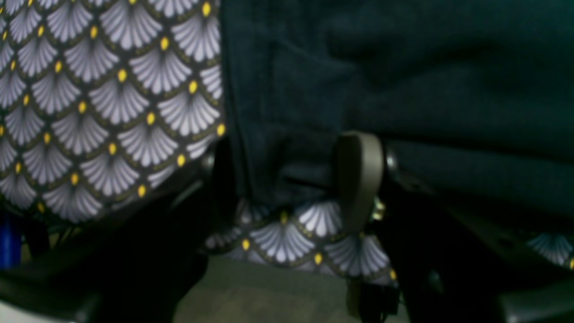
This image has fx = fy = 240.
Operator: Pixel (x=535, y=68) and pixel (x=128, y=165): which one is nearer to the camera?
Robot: Pixel (x=535, y=68)
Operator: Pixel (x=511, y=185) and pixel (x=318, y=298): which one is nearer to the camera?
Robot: Pixel (x=511, y=185)
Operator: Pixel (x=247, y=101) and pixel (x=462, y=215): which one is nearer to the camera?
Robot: Pixel (x=462, y=215)
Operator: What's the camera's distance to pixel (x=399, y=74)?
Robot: Approximately 10.4 cm
